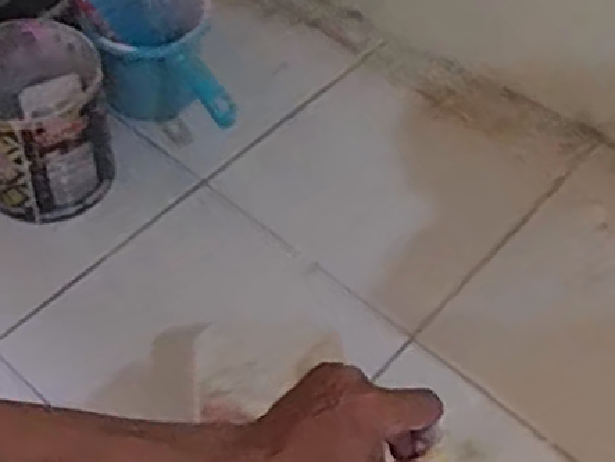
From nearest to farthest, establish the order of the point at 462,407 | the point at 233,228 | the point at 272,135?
the point at 462,407, the point at 233,228, the point at 272,135

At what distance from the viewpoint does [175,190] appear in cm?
95.7

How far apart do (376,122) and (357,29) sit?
153mm

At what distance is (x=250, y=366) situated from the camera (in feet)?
2.670

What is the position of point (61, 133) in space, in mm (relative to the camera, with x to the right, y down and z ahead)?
(-233, -92, 838)

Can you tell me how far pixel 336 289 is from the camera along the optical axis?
87.6 cm

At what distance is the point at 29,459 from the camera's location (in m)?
0.460

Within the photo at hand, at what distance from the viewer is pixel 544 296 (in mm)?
917

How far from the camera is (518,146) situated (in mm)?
1049

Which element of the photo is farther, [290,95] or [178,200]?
[290,95]

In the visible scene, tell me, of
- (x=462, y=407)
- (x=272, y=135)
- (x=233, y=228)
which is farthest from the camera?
(x=272, y=135)

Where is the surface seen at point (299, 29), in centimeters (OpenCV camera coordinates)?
(-1.1, -25.4, 112.6)

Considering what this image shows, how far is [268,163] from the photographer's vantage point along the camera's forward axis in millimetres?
1008

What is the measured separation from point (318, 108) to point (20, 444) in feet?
2.219

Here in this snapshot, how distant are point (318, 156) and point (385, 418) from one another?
1.878 feet

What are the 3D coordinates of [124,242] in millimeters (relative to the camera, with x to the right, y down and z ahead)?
(-189, 11, 913)

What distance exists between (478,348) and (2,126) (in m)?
0.504

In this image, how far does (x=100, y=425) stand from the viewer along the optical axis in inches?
19.11

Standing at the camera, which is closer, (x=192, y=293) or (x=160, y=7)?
(x=192, y=293)

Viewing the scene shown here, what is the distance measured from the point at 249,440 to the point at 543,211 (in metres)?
0.590

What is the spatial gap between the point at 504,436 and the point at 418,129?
0.398 m

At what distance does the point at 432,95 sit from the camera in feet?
3.588

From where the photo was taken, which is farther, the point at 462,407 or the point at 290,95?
the point at 290,95
